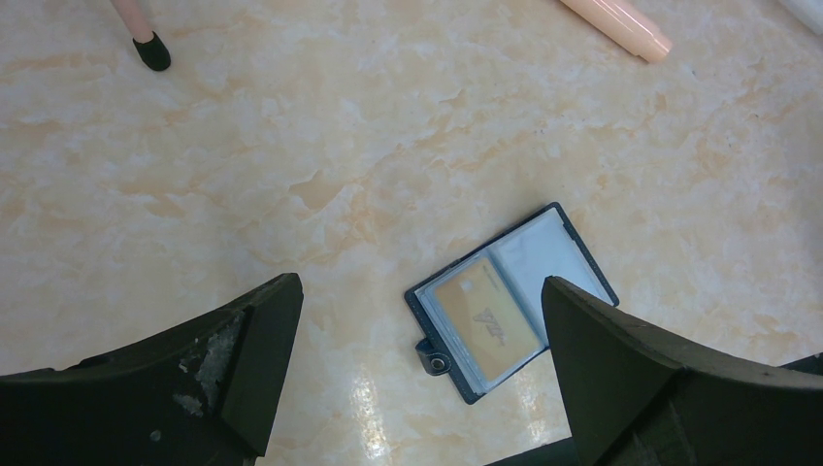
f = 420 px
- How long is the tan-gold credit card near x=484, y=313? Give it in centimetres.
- ~8.5 centimetres
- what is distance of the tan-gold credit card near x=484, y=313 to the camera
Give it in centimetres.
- ~33.7 centimetres
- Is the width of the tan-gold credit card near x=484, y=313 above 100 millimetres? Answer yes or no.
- No
